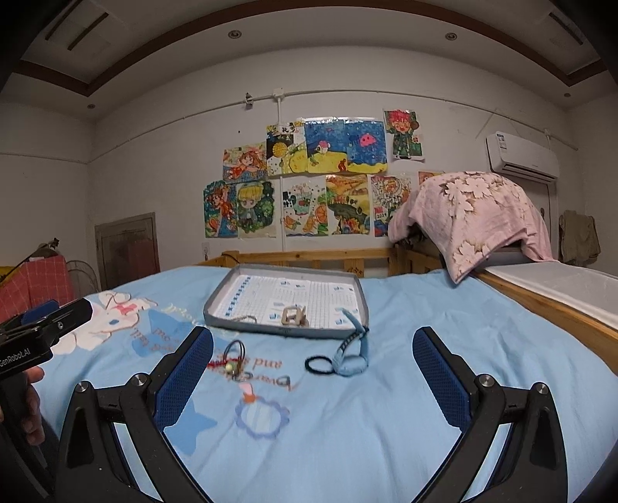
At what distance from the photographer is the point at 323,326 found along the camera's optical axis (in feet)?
1.655

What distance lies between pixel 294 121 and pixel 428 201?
103.8cm

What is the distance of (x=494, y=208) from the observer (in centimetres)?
58.9

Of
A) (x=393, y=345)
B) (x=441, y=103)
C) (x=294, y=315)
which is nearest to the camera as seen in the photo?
(x=393, y=345)

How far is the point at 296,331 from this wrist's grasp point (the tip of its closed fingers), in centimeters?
34.6

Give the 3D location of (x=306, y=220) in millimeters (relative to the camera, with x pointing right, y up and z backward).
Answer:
(-27, 249, -1449)

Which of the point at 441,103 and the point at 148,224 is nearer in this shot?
the point at 441,103

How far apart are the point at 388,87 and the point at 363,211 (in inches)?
36.41

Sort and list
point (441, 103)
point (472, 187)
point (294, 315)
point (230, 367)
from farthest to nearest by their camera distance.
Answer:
point (441, 103) → point (472, 187) → point (294, 315) → point (230, 367)

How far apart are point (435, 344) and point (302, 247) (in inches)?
55.25

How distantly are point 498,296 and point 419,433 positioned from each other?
1.453ft

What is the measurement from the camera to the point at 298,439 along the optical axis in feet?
0.665

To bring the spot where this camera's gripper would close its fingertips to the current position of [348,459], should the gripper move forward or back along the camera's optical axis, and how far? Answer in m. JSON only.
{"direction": "forward", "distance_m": 0.039}

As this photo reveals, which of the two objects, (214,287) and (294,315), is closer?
(294,315)

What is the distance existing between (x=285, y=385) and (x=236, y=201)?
1364 mm

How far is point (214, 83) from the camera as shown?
4.386 feet

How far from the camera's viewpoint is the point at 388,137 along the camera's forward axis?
4.318 feet

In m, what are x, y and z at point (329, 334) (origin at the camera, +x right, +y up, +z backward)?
(0.037, -0.143, -0.454)

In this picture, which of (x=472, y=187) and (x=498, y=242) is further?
(x=472, y=187)

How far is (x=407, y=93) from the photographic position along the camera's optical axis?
48.90 inches

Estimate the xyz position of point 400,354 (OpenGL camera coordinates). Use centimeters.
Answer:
(14.0, -14.4, -33.2)

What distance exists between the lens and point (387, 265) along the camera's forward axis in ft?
4.651

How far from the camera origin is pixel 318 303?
0.581 m

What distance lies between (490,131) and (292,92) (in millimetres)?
1502

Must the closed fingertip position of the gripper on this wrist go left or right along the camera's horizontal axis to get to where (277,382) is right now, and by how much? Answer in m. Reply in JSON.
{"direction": "left", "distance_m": 0.051}

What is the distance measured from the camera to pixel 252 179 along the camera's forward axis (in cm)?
143.7

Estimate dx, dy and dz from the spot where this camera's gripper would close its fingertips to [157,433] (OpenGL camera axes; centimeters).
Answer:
(-4.2, -0.9, 8.9)
